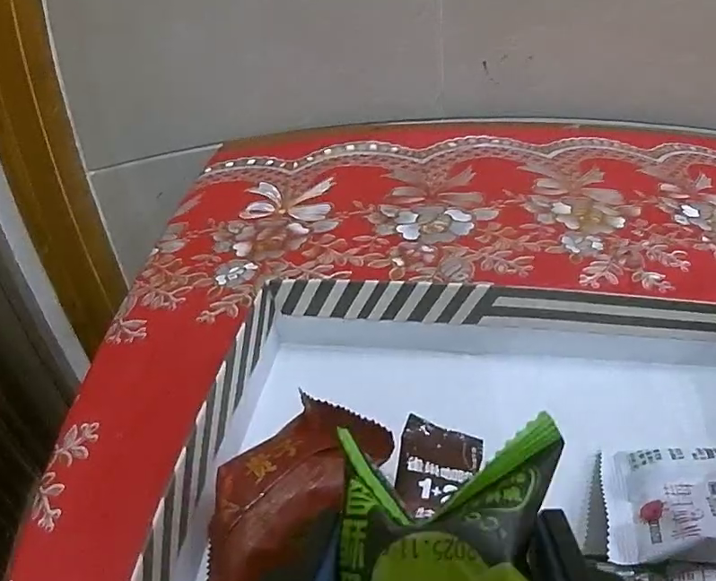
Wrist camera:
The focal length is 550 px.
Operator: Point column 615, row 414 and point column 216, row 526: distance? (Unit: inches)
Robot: 6
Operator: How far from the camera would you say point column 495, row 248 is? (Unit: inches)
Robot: 12
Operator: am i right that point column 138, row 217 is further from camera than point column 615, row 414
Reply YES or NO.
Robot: YES
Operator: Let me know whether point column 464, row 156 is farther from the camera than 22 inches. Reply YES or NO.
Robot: NO
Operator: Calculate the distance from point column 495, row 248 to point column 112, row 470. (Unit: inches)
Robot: 9
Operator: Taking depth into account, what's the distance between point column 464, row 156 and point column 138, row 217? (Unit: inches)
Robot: 14
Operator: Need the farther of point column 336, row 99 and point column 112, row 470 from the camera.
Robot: point column 336, row 99
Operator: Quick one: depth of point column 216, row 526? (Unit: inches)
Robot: 6
